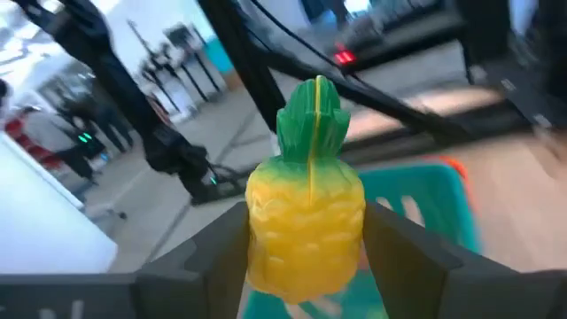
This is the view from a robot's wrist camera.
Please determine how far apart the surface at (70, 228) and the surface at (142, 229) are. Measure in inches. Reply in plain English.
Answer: As the crow flies, the surface at (70, 228) to the surface at (142, 229) is 19.6 inches.
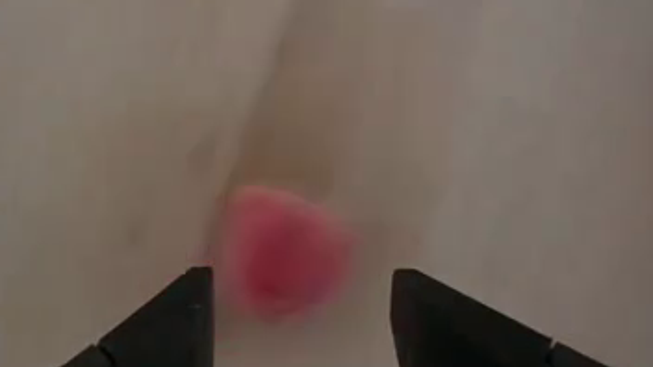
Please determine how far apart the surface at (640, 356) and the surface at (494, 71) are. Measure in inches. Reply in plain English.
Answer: As the crow flies, the surface at (640, 356) to the surface at (494, 71) is 3.3 inches.
